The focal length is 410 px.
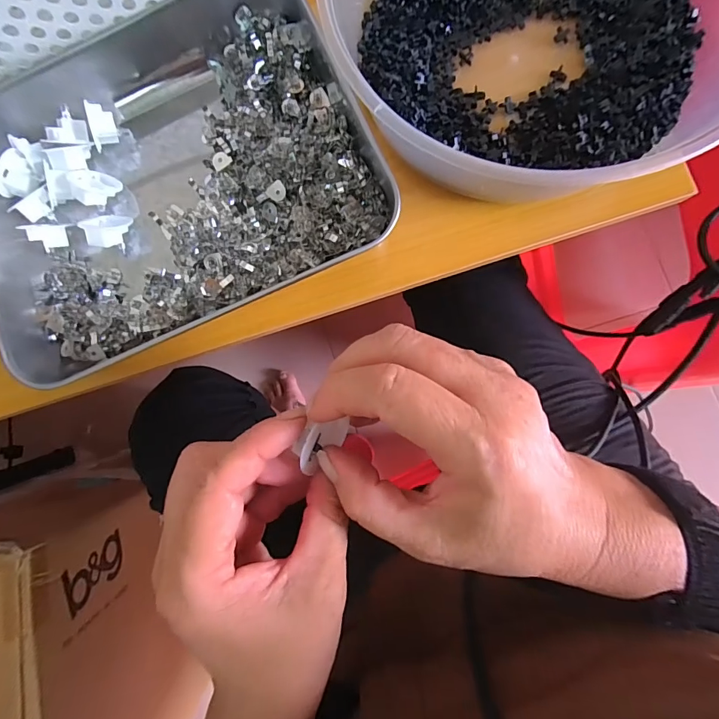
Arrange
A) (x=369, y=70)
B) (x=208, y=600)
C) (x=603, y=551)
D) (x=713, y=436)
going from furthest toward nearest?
(x=713, y=436), (x=369, y=70), (x=603, y=551), (x=208, y=600)

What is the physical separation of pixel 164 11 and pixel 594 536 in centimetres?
37.0

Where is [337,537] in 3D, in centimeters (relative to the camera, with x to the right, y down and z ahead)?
(-1.0, 7.3, 17.7)

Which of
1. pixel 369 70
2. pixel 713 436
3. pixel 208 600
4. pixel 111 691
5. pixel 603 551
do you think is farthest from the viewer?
pixel 713 436

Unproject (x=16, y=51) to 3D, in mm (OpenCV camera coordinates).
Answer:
(-211, -190, 229)

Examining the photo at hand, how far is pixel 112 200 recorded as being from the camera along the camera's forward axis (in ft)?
0.92

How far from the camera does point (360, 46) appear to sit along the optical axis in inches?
10.14

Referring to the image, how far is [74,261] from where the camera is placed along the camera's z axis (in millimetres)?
277

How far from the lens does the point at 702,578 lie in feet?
0.57

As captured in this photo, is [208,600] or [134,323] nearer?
[208,600]

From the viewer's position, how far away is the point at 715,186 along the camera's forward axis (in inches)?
12.99

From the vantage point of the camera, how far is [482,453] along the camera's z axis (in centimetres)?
13.6

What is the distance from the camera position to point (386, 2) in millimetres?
254

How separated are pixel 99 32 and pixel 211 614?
1.075 ft

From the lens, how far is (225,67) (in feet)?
0.89

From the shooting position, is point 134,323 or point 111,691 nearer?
point 134,323

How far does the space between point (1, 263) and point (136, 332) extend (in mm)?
94

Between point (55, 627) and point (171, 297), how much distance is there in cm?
32.1

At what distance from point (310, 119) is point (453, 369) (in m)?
0.21

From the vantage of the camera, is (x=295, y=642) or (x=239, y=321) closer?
(x=295, y=642)

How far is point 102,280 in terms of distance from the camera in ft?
0.90

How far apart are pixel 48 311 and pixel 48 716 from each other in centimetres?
34.4

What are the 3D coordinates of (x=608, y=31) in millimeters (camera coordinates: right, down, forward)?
(157, -209, 260)
